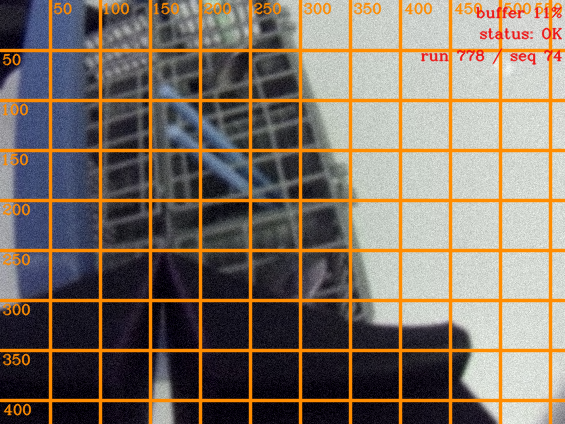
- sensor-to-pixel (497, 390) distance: 9.5 in
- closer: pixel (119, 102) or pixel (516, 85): pixel (119, 102)
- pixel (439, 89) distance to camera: 13.0 in
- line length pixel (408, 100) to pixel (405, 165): 2.3 in
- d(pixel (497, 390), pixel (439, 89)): 9.0 in
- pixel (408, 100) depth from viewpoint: 13.0 in
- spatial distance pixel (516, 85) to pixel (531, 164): 2.9 in
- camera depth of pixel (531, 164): 11.7 in
